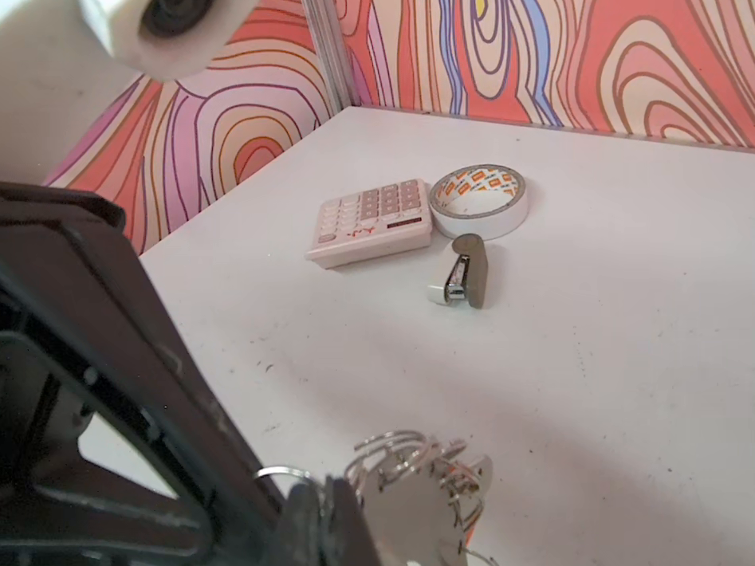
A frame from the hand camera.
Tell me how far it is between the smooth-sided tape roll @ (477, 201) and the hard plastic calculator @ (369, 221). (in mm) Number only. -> 106
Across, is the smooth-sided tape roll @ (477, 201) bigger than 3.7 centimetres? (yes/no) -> yes
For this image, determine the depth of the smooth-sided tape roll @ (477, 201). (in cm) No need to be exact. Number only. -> 52
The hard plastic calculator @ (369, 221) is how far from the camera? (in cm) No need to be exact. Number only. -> 54
